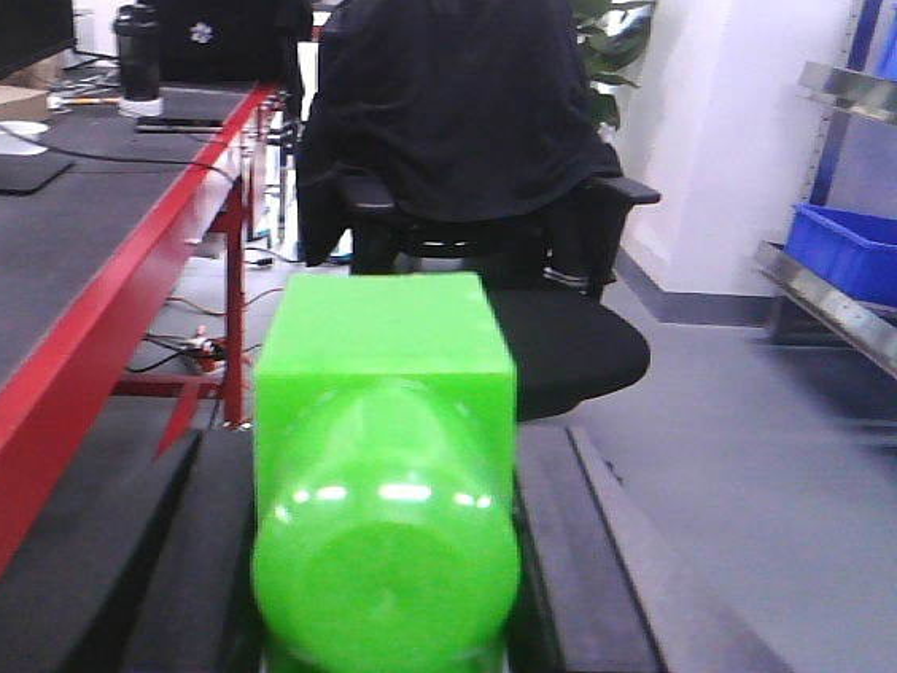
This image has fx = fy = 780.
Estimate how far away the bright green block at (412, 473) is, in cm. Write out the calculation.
Physical span ≈ 2.9 cm
Opposite edges: (255, 473), (512, 473)
Apparent span = 512 - 255 = 257 px
Depth = focal length * physical span / apparent span = 780 * 2.9 / 257 = 8.8 cm
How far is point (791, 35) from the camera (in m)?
2.18
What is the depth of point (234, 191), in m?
1.63
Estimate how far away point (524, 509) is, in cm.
9.0
